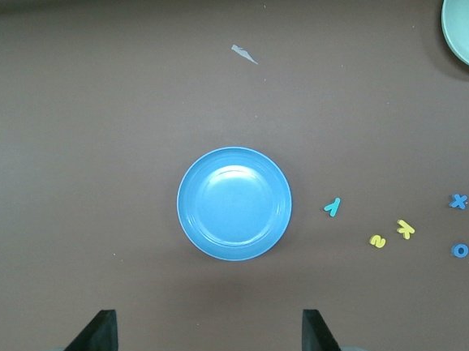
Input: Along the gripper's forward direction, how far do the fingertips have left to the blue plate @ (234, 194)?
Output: approximately 39.8 cm
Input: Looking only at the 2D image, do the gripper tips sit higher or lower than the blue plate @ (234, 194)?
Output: lower
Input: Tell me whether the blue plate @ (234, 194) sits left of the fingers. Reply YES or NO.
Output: NO
